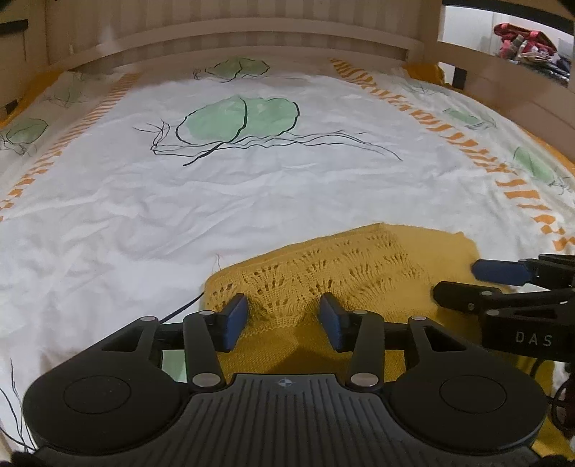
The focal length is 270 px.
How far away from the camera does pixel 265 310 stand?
143 millimetres

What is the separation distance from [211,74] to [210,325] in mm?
921

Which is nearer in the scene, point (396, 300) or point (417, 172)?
point (396, 300)

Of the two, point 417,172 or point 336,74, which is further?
point 336,74

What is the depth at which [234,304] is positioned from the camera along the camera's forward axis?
0.122 meters

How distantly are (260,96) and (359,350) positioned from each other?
2.005 feet

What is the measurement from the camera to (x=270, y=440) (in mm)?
41

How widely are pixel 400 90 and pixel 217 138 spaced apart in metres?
0.662

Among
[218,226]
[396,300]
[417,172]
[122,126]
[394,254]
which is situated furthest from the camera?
[122,126]

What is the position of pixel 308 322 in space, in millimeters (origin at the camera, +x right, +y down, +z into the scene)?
(13, 45, 141)

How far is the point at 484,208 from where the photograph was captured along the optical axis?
0.855 ft

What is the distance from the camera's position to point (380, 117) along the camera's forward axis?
472mm

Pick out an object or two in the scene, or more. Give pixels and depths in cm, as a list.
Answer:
- mustard knit garment [359, 266]: 16.0 cm
- white leaf-print bedsheet [252, 194]: 27.3 cm

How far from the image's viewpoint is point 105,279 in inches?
7.02

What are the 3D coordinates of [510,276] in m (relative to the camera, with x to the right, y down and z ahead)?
(0.171, 0.027, 0.147)

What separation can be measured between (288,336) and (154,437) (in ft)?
0.339

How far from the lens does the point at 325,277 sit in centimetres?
15.4

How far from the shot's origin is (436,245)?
0.585ft
